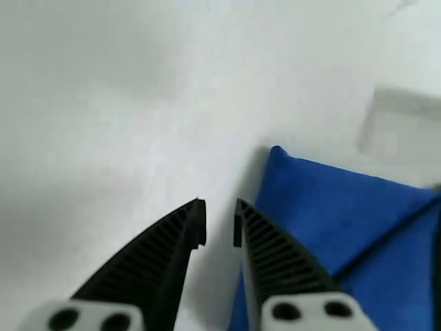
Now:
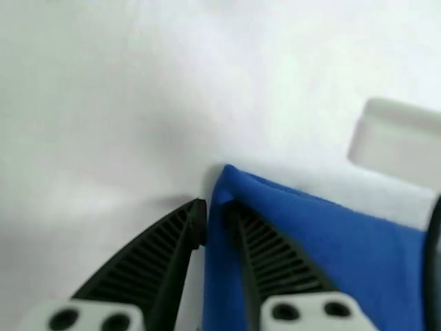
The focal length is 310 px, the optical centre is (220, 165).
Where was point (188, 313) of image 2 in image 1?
[232, 256]
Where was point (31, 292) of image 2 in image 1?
[122, 228]
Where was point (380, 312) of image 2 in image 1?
[369, 269]
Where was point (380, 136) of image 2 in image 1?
[378, 140]
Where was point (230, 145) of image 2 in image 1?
[277, 135]
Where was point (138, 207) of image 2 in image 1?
[209, 173]
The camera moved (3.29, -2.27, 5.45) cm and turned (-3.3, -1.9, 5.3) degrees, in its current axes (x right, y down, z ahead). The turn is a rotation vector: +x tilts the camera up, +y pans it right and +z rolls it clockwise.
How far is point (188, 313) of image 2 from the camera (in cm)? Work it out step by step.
In image 1: (232, 256)
Lens distortion: small
Corrected for the turn = (232, 256) rotated by (3.3, 1.9, -5.3) degrees = (249, 235)
Disparity in y = 235 - 313 = -78 px
Pixels from centre = 235 - 165 = 70 px
Depth = (focal length × move down - pixels from centre × move ahead) / disparity = (310 × (-2.27) - 70 × 5.45) / (-78) = (-703.7 - 381.5) / (-78) = -1085.2 / (-78) = 13.9 cm
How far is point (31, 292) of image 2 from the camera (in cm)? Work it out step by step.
In image 1: (122, 228)
Lens distortion: small
Corrected for the turn = (122, 228) rotated by (3.3, 1.9, -5.3) degrees = (139, 217)
Disparity in x = 139 - 31 = 108 px
Pixels from centre = 139 - 220 = -81 px
Depth = (focal length × move right - pixels from centre × move ahead) / disparity = (310 × 3.29 - (-81) × 5.45) / 108 = (1019.9 - (-441.45)) / 108 = 1461.35 / 108 = 13.5 cm
